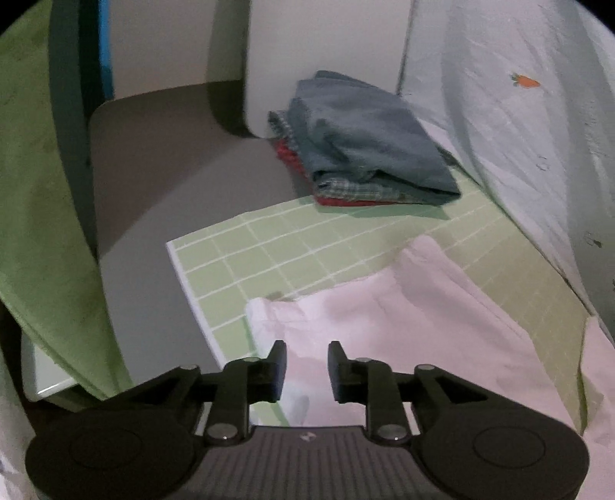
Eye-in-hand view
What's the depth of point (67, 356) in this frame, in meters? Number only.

0.271

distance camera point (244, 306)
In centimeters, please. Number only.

28.0

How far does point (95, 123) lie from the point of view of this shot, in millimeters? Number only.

404

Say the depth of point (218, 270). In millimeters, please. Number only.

305

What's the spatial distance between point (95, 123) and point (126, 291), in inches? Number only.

14.8

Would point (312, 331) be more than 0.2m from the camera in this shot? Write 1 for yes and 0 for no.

1

